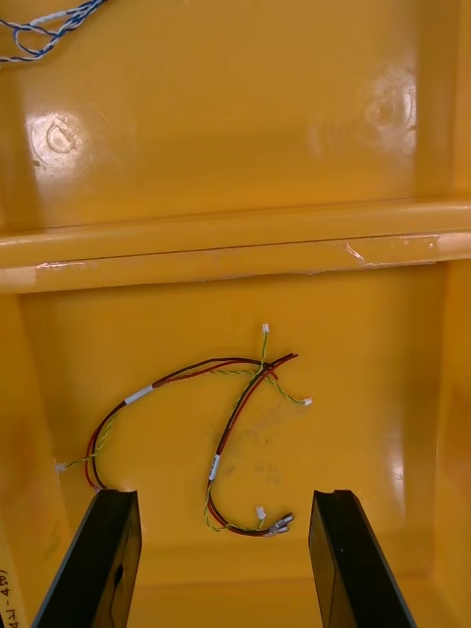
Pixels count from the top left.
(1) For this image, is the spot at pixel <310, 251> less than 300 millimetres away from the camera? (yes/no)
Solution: yes
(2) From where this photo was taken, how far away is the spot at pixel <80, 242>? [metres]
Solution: 0.203 metres
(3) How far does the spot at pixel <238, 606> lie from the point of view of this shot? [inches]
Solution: 12.3 inches
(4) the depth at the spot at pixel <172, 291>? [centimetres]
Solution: 27.2 centimetres
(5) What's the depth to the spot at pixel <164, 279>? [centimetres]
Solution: 20.7 centimetres
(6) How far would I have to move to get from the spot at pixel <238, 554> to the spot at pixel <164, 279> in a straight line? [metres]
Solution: 0.254 metres
